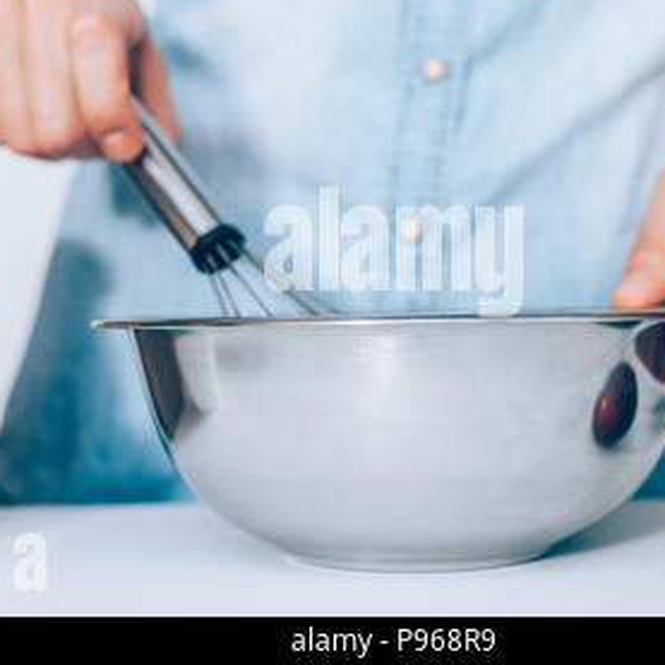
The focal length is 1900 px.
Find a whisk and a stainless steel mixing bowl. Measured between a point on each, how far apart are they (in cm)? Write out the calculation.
Whisk: at (212, 234), depth ≈ 78.2 cm
Stainless steel mixing bowl: at (418, 426), depth ≈ 64.7 cm
Offset across the image ≈ 10.8 cm
Depth offset = 78.2 - 64.7 = 13.5 cm
Distance = sqrt(offset across the image^2 + depth offset^2) = sqrt(10.8^2 + 13.5^2) = 17.3 cm
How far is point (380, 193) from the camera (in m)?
0.957
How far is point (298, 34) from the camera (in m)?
0.960
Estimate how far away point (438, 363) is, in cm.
64.2
